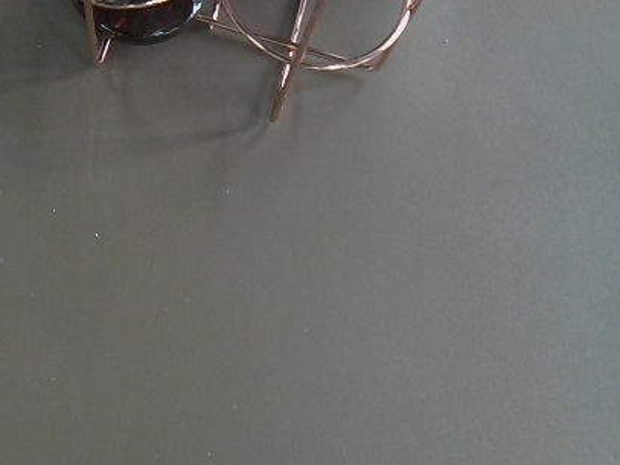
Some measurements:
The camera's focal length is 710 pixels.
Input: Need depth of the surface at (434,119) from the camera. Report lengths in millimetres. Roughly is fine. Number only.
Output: 376
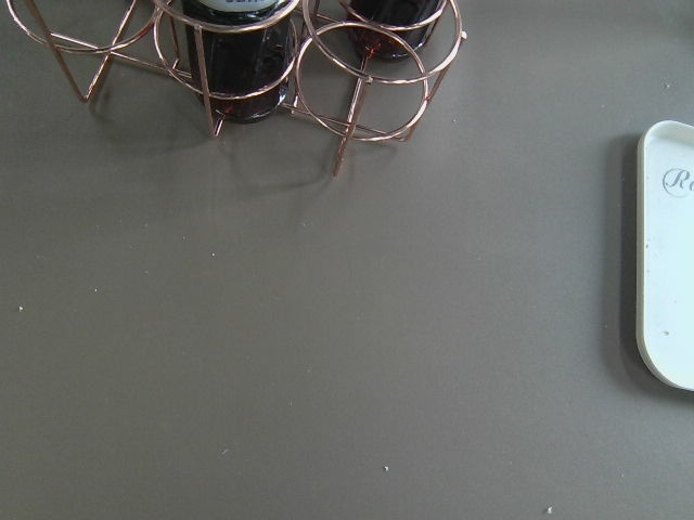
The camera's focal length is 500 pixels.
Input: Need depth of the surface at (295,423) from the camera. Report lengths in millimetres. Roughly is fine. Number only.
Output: 317
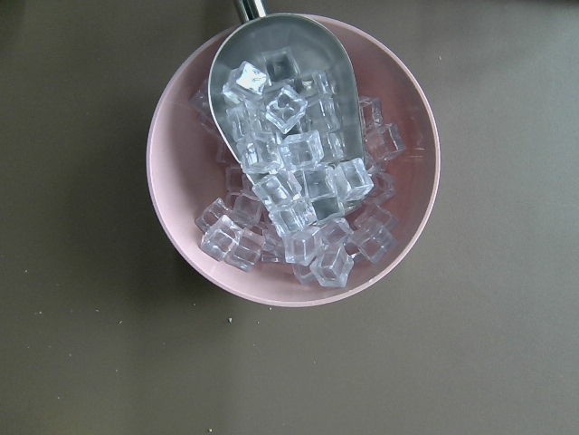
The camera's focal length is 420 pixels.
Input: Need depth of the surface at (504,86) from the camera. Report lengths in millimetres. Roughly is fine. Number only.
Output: 381
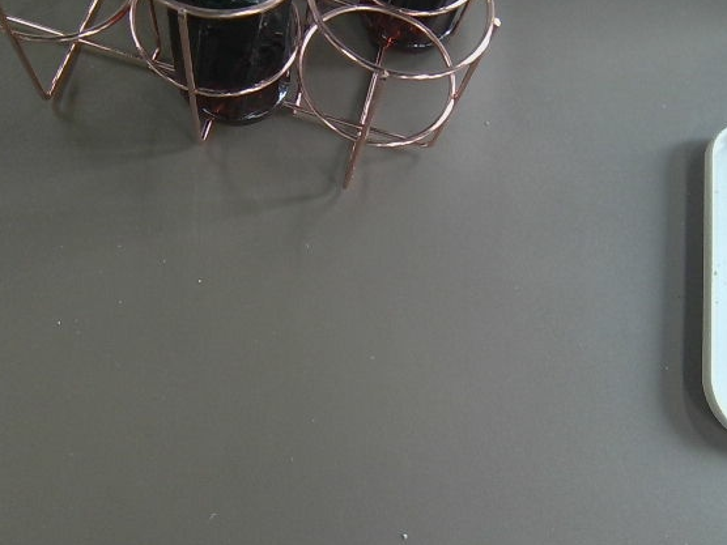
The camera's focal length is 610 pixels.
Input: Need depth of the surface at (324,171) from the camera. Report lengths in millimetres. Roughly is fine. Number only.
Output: 374
